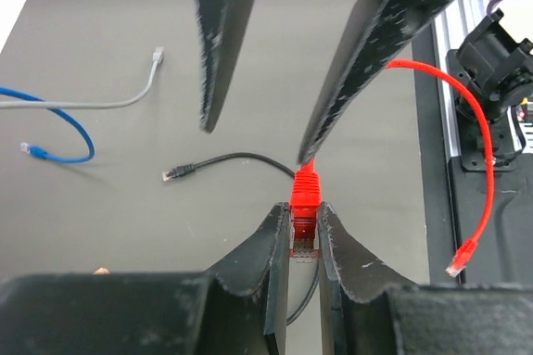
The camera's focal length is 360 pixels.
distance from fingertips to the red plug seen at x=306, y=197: 0.006 metres
